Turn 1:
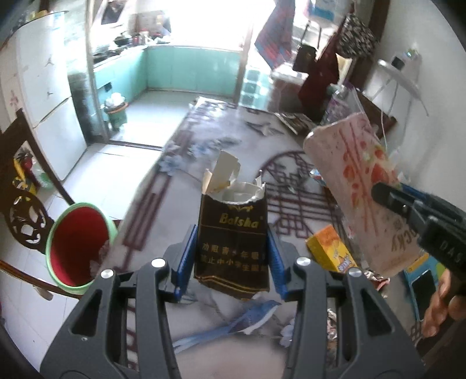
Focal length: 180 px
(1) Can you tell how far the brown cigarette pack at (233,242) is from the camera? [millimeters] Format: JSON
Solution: {"result_mm": 103}
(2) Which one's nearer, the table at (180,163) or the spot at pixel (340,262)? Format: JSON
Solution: {"result": "spot at pixel (340,262)"}
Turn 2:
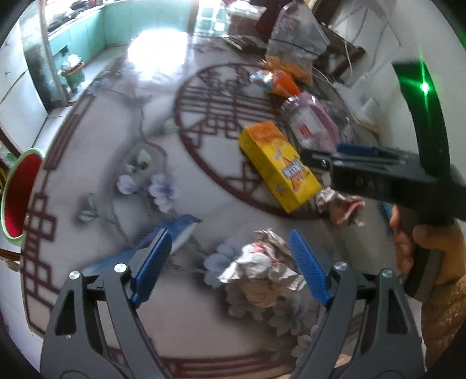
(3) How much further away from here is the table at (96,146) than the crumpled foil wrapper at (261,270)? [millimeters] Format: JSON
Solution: {"result_mm": 66}
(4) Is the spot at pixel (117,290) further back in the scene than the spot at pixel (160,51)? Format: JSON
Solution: {"result": false}
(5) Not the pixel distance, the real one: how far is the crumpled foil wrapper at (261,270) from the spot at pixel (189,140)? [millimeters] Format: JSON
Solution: {"result_mm": 205}
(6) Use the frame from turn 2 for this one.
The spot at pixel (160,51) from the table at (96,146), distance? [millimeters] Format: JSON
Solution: {"result_mm": 350}
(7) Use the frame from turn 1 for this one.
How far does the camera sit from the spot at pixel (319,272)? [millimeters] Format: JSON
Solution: {"result_mm": 69}
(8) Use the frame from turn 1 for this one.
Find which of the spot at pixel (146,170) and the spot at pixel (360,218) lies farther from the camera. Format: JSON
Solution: {"result": "spot at pixel (146,170)"}
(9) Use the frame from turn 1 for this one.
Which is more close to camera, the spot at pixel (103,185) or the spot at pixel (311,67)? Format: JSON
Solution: {"result": "spot at pixel (311,67)"}
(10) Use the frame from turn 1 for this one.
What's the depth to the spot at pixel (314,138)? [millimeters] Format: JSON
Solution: {"result_mm": 154}
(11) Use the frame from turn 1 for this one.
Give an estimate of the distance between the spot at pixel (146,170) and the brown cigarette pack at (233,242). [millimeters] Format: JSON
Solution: {"result_mm": 1425}
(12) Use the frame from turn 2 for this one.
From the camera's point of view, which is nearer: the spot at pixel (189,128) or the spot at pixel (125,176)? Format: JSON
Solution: {"result": "spot at pixel (125,176)"}
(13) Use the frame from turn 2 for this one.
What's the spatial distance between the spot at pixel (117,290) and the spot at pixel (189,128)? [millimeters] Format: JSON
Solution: {"result_mm": 256}
